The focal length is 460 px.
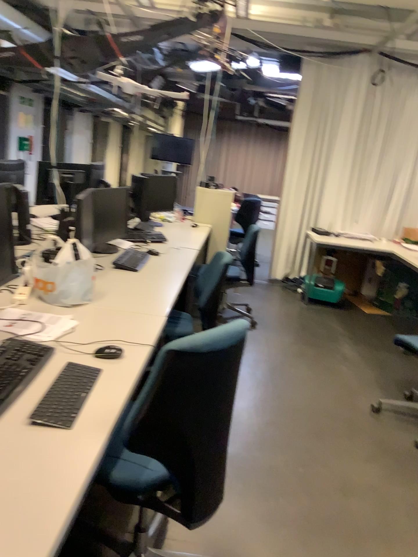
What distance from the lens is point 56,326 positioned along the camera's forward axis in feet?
5.91

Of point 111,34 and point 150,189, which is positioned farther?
point 150,189

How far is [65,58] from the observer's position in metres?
3.50

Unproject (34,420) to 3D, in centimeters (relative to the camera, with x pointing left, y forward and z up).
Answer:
(45, 118, -36)

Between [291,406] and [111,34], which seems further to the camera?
[111,34]

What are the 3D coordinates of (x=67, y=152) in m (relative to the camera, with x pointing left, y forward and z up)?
(1.21, 3.95, 1.06)

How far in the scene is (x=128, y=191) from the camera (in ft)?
12.1

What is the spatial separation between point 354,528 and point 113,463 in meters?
1.19

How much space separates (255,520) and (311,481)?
416 millimetres

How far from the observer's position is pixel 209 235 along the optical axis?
4.56 m

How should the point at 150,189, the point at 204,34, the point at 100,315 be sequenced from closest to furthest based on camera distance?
the point at 100,315
the point at 204,34
the point at 150,189

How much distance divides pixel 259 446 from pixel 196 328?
0.89 meters

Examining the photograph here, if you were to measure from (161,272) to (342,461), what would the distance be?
145 cm

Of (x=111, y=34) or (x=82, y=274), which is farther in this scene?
(x=111, y=34)

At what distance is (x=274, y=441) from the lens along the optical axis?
2494 millimetres

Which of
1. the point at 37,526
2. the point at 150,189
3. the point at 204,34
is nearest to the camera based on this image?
the point at 37,526

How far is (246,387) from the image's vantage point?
10.1 ft

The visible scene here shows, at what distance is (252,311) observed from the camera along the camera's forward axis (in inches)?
184

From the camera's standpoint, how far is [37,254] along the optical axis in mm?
2137

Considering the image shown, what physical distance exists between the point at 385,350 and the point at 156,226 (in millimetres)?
2295

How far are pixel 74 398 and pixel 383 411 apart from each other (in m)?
2.29

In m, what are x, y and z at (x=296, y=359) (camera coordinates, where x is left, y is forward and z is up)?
(-0.68, 3.64, -0.65)

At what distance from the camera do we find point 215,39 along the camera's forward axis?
9.27ft
